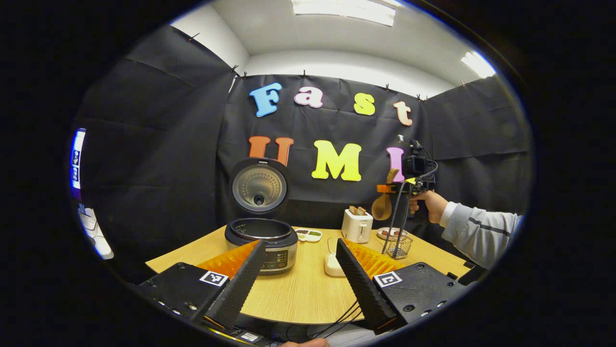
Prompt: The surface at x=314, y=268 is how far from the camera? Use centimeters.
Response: About 42.2 cm.

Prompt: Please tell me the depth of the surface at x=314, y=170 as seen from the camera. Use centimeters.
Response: I'd say 99.7 cm.

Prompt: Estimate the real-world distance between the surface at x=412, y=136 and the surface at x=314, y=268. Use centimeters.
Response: About 113.4 cm.

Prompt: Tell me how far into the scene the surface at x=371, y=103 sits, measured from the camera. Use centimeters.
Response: The depth is 100.2 cm.

